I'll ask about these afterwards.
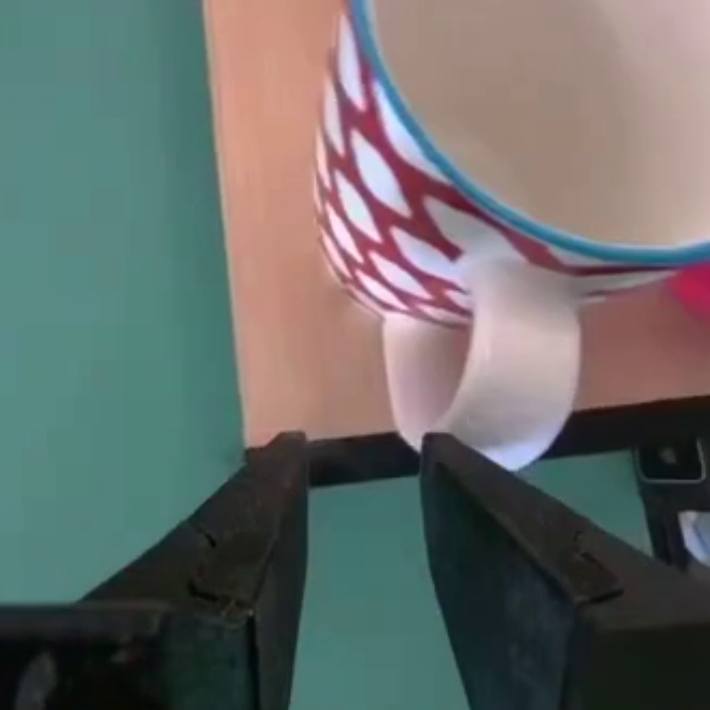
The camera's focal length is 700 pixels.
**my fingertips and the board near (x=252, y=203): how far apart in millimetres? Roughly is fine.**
About 118 mm

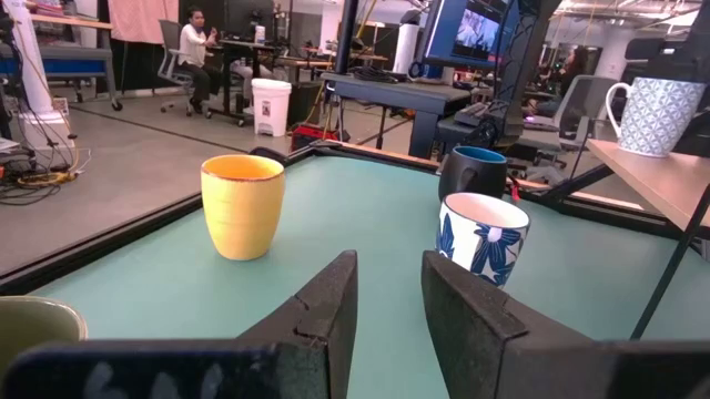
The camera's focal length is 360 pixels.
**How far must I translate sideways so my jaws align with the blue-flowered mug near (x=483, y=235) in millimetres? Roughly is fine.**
Right by 97 mm

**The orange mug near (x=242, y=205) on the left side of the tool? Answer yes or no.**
Yes

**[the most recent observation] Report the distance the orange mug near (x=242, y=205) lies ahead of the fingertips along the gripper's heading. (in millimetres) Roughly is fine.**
About 249 mm

